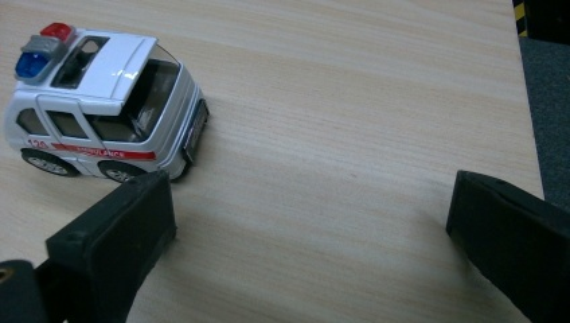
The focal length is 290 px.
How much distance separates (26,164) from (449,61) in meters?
0.18

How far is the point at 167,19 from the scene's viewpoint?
0.15 meters

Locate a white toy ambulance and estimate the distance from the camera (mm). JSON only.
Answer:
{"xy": [104, 112], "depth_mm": 76}

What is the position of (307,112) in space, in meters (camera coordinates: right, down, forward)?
(0.009, -0.020, 0.121)

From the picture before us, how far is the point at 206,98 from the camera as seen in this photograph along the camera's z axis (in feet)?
0.41

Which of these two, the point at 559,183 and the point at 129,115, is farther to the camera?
the point at 559,183

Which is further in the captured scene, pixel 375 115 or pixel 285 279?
pixel 375 115

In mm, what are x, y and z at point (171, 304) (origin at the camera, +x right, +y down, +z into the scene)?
(-34, 43, 87)

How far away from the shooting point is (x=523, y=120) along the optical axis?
119mm

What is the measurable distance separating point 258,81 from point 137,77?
6.0 cm

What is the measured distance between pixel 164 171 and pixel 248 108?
0.05 metres

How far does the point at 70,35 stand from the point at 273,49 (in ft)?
0.27

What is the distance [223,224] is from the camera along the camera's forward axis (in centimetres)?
9.9

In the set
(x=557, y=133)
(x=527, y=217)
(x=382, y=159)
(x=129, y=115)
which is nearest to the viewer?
(x=527, y=217)

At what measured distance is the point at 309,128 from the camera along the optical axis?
117 mm

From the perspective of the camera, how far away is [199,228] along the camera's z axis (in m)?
0.10

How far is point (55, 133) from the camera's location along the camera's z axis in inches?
3.33

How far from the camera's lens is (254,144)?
0.374 feet
